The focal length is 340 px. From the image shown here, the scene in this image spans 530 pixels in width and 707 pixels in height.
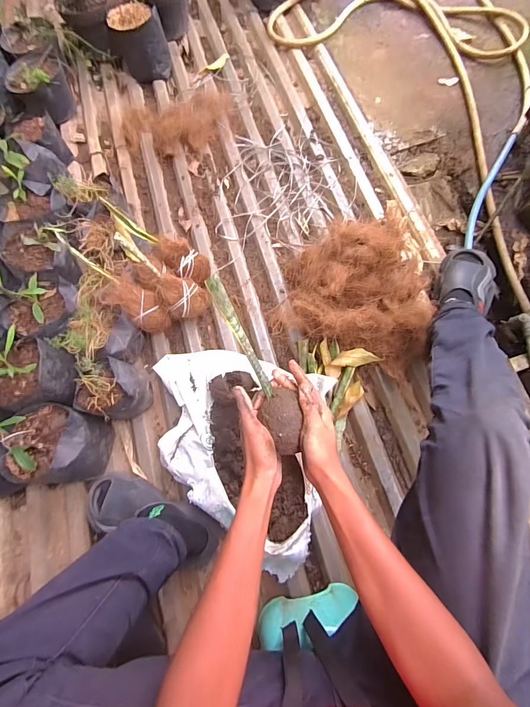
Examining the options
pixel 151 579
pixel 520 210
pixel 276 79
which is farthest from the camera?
pixel 276 79

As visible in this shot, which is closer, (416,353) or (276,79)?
(416,353)

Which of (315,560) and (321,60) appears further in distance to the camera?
(321,60)

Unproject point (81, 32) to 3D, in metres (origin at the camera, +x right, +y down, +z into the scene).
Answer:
(-0.588, -1.026, 1.093)

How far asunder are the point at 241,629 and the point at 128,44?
1.528 metres

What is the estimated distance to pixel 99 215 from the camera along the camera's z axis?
85.2 cm

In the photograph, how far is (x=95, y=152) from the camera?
41.69 inches

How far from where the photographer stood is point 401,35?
1.208 metres

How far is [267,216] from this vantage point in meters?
0.957

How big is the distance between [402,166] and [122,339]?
950mm

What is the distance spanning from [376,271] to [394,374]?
232 millimetres

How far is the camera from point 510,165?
41.34 inches

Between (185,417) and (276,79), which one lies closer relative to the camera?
(185,417)

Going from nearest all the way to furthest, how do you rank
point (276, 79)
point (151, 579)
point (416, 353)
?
point (151, 579) → point (416, 353) → point (276, 79)

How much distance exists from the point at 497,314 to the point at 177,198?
3.147 ft

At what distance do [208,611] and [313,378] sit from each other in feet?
1.350

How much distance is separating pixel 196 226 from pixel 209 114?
1.348 ft

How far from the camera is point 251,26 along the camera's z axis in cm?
123.4

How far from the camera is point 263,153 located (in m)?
1.029

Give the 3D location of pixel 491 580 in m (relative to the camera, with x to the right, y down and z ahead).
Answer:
(0.239, 0.239, 0.359)

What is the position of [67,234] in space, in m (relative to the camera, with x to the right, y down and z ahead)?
(-0.492, -0.297, 0.851)

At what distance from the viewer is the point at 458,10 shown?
47.63 inches

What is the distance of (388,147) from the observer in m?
1.030
